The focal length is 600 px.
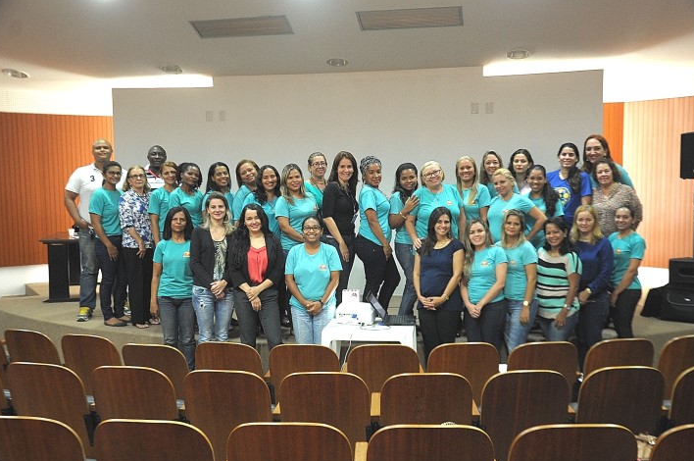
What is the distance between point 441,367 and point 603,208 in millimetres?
2492

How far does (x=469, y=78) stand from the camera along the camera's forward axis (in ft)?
23.7

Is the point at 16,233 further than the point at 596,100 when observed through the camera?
Yes

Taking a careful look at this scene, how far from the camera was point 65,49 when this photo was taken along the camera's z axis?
255 inches

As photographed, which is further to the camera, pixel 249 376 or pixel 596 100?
pixel 596 100

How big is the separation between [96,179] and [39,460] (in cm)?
459

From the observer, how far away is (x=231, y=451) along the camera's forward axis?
1968mm

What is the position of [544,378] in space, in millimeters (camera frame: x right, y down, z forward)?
(861, 643, 2596)

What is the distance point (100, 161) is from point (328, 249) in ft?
9.12

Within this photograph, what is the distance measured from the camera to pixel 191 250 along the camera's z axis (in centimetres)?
444

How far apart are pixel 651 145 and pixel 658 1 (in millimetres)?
3530

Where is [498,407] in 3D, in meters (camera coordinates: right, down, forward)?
(0.66, 0.77, 2.61)

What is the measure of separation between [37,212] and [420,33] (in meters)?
6.52

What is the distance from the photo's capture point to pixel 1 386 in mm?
2925

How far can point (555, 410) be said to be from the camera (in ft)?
8.66

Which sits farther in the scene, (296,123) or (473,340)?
(296,123)

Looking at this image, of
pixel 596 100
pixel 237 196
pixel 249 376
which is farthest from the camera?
pixel 596 100

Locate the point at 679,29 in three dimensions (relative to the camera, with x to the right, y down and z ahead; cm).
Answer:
(325, -196, 582)

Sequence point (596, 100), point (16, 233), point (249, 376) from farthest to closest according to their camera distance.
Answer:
point (16, 233)
point (596, 100)
point (249, 376)

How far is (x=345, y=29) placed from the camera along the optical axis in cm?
581

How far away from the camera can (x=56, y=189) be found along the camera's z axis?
30.2 feet

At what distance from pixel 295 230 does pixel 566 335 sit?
7.16 ft

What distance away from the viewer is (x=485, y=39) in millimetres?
6113
